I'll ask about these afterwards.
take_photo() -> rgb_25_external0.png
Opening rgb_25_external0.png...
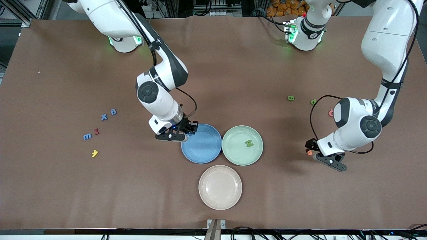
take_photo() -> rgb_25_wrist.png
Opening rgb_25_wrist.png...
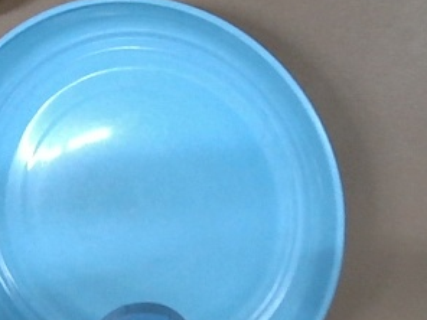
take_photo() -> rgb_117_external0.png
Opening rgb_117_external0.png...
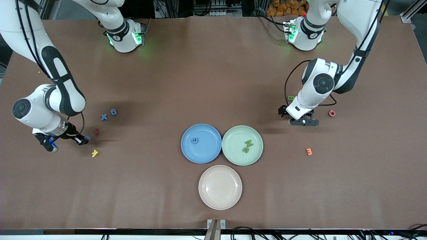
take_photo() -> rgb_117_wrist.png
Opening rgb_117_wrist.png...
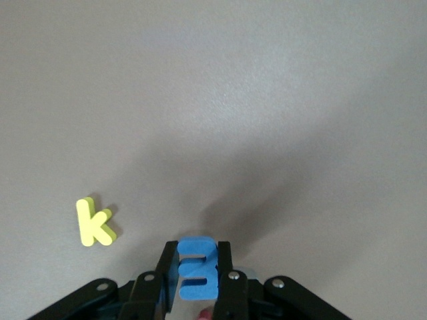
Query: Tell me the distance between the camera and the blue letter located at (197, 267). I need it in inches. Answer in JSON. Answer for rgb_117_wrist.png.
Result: {"result_in": 5.6}
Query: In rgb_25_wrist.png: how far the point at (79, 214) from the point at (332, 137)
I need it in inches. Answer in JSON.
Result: {"result_in": 5.0}
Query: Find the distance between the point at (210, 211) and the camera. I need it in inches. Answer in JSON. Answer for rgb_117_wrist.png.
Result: {"result_in": 6.9}
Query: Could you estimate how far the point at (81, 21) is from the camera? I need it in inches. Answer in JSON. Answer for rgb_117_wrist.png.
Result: {"result_in": 6.6}
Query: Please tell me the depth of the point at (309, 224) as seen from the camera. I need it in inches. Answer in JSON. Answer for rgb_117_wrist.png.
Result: {"result_in": 6.8}
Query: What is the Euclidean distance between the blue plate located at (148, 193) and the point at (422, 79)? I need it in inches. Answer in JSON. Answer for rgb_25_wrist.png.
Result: {"result_in": 5.2}
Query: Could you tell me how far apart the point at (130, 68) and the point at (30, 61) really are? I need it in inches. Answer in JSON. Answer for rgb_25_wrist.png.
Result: {"result_in": 1.9}
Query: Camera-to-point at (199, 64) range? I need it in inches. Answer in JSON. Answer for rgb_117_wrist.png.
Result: {"result_in": 6.5}
